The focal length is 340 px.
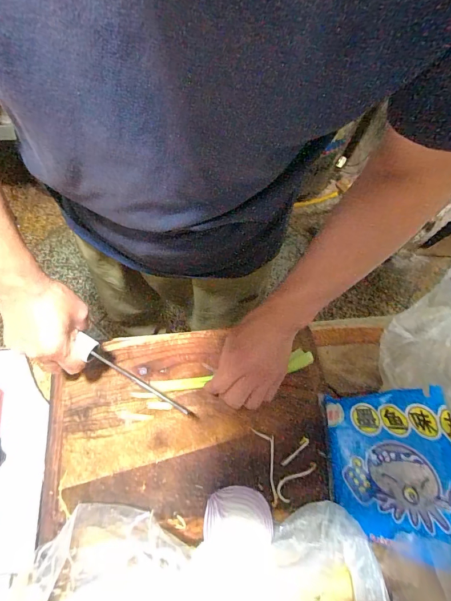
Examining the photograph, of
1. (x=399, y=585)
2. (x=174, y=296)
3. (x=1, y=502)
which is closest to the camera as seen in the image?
(x=399, y=585)

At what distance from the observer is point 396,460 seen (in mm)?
422

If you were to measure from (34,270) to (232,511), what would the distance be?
0.355 metres

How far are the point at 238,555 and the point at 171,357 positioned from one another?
24.4 cm

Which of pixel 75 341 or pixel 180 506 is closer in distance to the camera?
pixel 75 341

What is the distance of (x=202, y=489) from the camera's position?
0.459m

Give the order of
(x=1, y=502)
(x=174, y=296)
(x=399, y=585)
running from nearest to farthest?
(x=399, y=585)
(x=1, y=502)
(x=174, y=296)

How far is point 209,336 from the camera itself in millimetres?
532

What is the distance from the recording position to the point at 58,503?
1.422 ft

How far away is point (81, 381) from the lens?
0.486m

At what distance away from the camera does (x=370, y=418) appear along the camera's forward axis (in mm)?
440

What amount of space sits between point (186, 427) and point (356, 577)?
24.2cm

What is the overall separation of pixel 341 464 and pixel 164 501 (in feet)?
0.754

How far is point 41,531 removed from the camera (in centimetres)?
42.5

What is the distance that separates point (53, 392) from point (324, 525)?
1.249ft

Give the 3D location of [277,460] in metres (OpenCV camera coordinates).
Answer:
(0.066, 0.211, 0.485)

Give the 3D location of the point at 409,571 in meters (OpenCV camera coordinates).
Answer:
(0.181, 0.269, 0.384)

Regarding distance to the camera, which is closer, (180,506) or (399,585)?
(399,585)

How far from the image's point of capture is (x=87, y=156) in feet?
0.835

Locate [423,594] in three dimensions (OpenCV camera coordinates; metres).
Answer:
(0.186, 0.277, 0.368)

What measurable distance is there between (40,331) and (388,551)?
44.5 cm

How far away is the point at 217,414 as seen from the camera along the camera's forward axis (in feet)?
1.619

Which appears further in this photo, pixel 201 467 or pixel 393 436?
pixel 201 467
